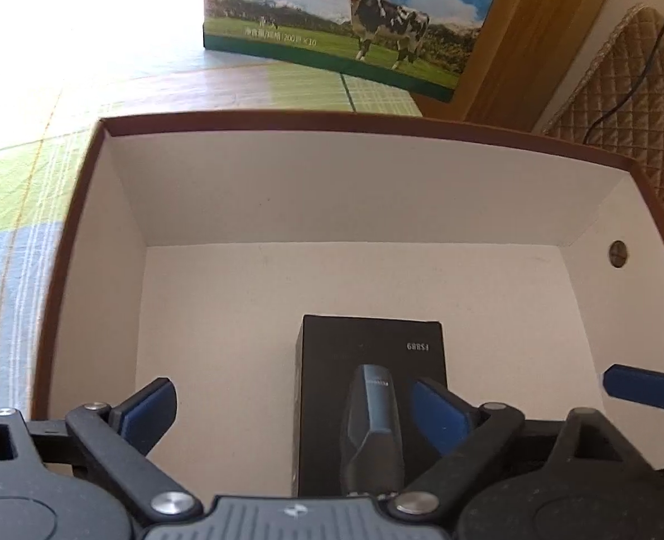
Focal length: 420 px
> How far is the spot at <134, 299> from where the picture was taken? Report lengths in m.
I'd say 0.230 metres.
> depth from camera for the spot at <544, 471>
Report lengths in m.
0.064 metres or so.
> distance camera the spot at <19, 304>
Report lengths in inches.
The spot at <19, 304> sits about 9.0 inches away.
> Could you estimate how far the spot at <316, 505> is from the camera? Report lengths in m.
Around 0.059 metres.
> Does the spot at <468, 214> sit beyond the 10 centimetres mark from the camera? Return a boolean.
True
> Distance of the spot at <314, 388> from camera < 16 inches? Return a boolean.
True
